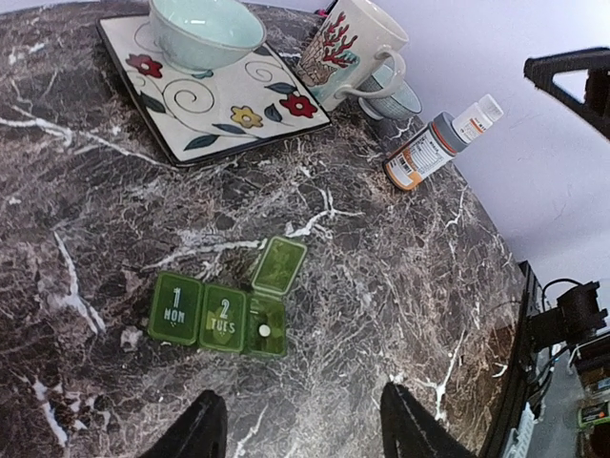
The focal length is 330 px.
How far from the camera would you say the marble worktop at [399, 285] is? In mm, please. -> The depth at the marble worktop at [399, 285] is 324 millimetres.
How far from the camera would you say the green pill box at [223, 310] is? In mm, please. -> The depth at the green pill box at [223, 310] is 188 millimetres.
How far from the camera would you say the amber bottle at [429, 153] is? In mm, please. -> The depth at the amber bottle at [429, 153] is 357 millimetres.
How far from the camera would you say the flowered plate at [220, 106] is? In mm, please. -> The depth at the flowered plate at [220, 106] is 289 millimetres.
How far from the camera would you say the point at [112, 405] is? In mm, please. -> The depth at the point at [112, 405] is 147 millimetres.
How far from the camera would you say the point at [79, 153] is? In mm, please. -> The depth at the point at [79, 153] is 201 millimetres.
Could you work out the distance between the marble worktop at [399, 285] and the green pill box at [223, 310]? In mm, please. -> Measured point to point, the marble worktop at [399, 285] and the green pill box at [223, 310] are 203 millimetres apart.
